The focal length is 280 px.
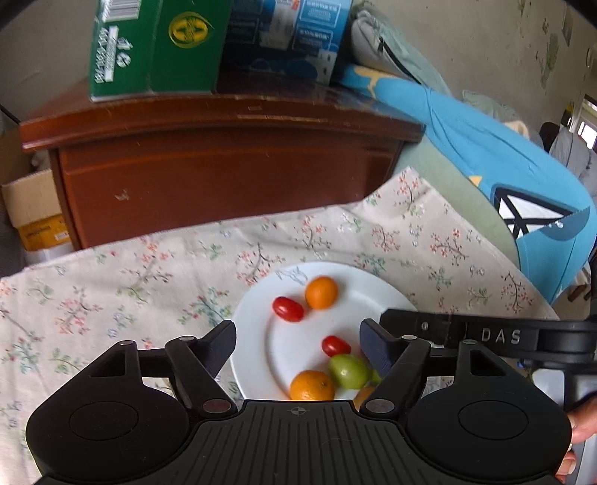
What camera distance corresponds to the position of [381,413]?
56 mm

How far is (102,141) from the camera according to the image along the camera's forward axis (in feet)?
0.601

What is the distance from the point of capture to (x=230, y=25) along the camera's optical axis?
0.347 m

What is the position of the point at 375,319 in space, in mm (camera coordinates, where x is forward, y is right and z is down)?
(282, 80, 64)

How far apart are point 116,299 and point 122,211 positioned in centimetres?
9.1

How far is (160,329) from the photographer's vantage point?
0.221 m

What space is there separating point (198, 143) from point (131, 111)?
7.7cm

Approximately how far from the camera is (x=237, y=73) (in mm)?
359

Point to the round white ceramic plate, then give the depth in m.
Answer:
(388, 298), 0.297 m

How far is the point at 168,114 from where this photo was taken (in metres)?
0.192

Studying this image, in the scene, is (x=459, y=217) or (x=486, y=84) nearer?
(x=459, y=217)

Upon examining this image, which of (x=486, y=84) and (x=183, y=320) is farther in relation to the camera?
(x=486, y=84)

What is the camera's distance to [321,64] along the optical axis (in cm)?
41.0

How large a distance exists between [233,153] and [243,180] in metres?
0.039

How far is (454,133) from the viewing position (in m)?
0.315

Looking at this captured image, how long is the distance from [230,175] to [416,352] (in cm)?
25.8

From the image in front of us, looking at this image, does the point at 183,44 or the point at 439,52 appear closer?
the point at 183,44

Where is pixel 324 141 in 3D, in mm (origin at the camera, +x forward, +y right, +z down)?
(310, 30, -138)
